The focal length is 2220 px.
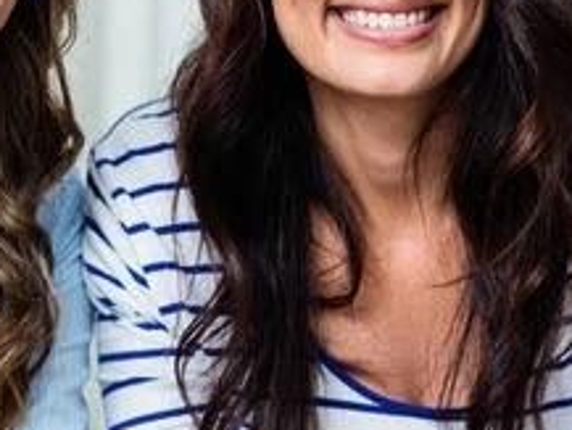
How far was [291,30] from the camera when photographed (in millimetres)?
1516

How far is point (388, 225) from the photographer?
1609mm

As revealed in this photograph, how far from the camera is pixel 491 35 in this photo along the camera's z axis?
5.17 ft

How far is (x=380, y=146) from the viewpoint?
5.23 ft

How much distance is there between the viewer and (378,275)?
5.21 ft

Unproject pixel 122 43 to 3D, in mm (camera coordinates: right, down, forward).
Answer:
(-224, -235, 3043)

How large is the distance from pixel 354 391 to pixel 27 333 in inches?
8.9

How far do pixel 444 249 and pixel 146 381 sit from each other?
237mm

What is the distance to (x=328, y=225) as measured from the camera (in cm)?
160

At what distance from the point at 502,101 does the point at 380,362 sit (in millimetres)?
201

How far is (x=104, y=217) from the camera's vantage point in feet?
5.14

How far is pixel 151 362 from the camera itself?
1.52 meters

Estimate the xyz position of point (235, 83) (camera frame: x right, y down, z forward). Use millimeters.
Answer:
(-35, -93, 1578)

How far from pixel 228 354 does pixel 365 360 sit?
10cm

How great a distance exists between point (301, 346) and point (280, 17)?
227mm

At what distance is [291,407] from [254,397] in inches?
1.0

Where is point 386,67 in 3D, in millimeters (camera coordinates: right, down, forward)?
(66, -98, 1483)

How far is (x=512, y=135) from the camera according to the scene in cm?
154
